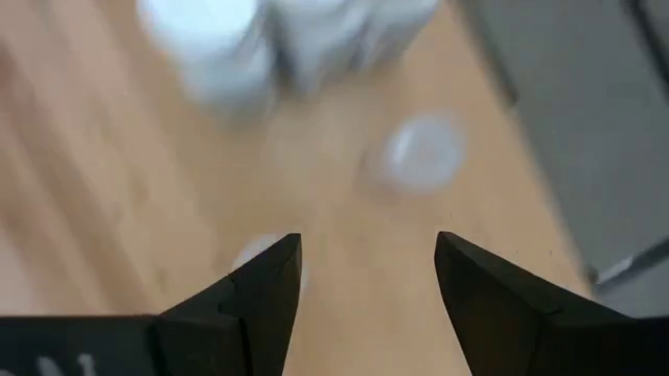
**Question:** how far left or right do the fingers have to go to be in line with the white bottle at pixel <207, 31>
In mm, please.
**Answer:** Something like 55 mm to the left.

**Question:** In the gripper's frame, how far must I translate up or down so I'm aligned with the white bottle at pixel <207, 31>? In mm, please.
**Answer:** Move 66 mm up.

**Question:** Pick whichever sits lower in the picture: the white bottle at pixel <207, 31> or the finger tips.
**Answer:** The finger tips are lower in the picture.

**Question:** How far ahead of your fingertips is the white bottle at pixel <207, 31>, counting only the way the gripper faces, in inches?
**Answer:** Something like 1.2 in.

